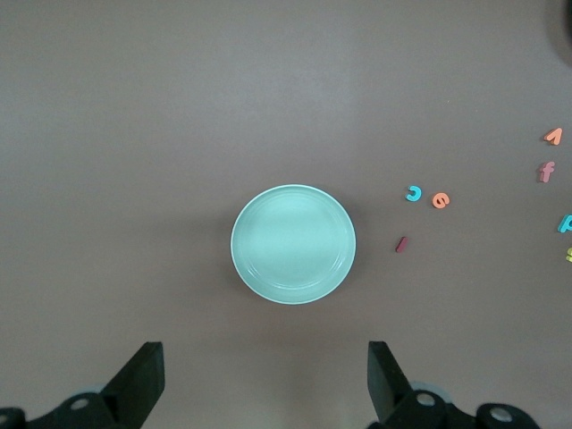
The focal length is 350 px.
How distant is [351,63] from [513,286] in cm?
46.5

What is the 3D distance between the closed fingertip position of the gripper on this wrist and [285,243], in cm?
40.4

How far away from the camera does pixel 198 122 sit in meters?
0.53

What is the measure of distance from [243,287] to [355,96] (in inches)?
13.98

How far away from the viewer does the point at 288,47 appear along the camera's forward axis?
0.51m

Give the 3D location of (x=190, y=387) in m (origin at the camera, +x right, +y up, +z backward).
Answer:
(-0.178, -0.307, -0.625)

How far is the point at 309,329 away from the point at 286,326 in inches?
1.61

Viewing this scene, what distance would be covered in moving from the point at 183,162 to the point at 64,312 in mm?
336

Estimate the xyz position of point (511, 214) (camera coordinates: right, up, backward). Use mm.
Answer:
(370, 6, -570)

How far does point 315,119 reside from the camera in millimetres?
532

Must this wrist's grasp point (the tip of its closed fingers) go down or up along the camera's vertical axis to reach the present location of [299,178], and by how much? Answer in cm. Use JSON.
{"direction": "up", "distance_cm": 12.6}

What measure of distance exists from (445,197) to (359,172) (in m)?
0.15

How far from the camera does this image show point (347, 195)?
558 mm

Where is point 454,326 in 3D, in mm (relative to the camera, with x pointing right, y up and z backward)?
(294, -192, -610)

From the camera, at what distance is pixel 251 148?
53.9 centimetres

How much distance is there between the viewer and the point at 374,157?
0.55m

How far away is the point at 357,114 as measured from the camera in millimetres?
532

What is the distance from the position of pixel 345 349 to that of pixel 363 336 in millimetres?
40

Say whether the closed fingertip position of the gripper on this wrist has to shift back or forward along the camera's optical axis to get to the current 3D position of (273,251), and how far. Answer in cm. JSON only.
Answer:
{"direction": "forward", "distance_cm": 40.5}

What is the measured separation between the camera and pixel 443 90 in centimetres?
52.7

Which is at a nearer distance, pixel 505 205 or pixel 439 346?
pixel 505 205

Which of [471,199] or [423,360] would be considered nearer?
[471,199]

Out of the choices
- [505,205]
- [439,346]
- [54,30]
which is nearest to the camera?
[54,30]

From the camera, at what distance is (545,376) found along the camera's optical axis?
0.63m

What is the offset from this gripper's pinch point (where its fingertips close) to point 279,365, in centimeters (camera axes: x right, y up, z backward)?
(-0.7, -20.1, -45.4)

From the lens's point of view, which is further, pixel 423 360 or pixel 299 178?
pixel 423 360

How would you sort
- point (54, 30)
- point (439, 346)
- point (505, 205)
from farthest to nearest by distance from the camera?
point (439, 346)
point (505, 205)
point (54, 30)
